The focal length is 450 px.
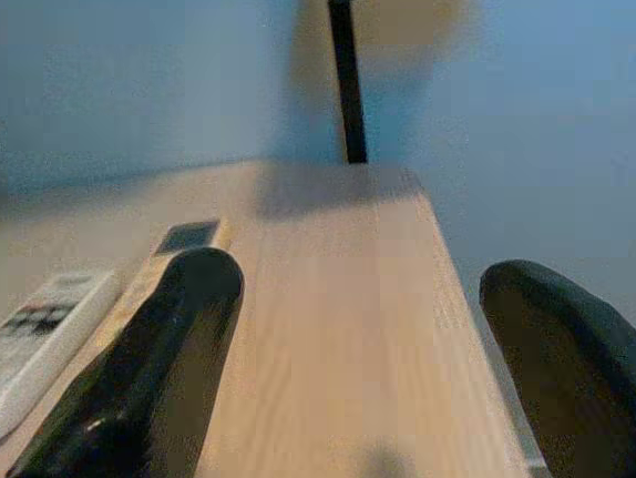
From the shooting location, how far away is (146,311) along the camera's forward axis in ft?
0.241

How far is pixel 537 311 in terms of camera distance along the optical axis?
79 mm

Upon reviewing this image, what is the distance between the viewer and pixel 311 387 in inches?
8.30

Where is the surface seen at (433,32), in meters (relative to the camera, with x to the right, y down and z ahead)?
(0.104, -0.185, 0.400)

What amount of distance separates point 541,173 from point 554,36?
13.9cm

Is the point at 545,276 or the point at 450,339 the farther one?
the point at 450,339

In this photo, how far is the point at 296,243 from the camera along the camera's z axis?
330mm

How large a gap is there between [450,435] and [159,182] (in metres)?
0.390

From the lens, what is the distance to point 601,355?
64 millimetres

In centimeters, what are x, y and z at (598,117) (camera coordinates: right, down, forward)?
(28.1, -12.2, 43.8)

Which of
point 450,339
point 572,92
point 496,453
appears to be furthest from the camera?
point 572,92

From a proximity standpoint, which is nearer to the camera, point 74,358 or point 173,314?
point 173,314

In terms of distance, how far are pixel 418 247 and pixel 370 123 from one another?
189 millimetres

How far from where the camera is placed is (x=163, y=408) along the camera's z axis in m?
0.062

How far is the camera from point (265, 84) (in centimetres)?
44.3

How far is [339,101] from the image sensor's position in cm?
44.2

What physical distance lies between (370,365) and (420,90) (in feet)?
0.994
